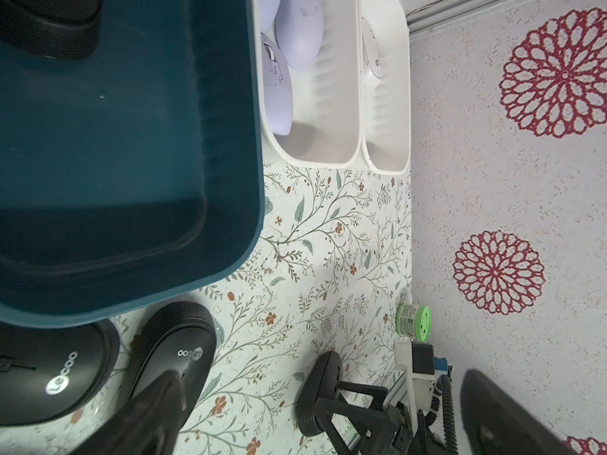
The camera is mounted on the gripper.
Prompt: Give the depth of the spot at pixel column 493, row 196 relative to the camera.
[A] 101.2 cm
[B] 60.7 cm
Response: [B]

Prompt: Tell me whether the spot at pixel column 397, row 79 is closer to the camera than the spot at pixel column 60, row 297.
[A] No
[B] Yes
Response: [A]

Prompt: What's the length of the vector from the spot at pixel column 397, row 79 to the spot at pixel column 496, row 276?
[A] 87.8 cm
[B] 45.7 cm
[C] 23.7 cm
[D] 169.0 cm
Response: [B]

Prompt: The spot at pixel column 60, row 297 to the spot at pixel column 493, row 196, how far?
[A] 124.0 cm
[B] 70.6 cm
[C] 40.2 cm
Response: [B]

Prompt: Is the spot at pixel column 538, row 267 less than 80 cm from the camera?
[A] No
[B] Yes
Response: [B]

